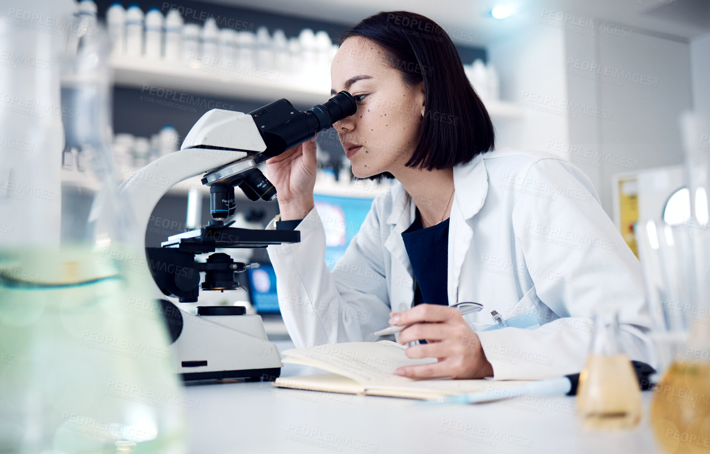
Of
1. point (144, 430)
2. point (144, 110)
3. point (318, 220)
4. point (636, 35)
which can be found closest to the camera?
point (144, 430)

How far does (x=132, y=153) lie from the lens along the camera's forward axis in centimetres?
256

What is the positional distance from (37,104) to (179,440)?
8.7 inches

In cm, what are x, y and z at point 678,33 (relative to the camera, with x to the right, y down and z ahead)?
(224, -134, 362)

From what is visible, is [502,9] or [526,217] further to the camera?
[502,9]

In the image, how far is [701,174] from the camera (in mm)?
331

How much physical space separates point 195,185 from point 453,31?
198 cm

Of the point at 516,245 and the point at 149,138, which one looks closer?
the point at 516,245

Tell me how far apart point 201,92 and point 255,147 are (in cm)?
217

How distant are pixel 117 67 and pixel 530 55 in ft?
7.99

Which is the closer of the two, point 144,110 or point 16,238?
point 16,238

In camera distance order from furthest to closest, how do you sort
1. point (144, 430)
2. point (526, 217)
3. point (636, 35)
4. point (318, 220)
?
point (636, 35) > point (318, 220) > point (526, 217) > point (144, 430)

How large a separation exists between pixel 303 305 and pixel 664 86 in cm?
340

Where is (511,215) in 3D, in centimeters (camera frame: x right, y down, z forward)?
(34, -2, 114)

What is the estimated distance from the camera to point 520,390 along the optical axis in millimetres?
535

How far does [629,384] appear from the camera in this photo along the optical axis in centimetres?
39

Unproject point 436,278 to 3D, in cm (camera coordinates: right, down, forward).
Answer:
(21, 13, 134)

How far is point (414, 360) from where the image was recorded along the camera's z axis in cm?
88

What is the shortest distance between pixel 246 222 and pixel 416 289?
1.63 m

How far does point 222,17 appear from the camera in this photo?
2.98 m

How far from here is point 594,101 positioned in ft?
10.7

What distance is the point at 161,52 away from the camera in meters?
2.61

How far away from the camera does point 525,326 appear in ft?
3.46
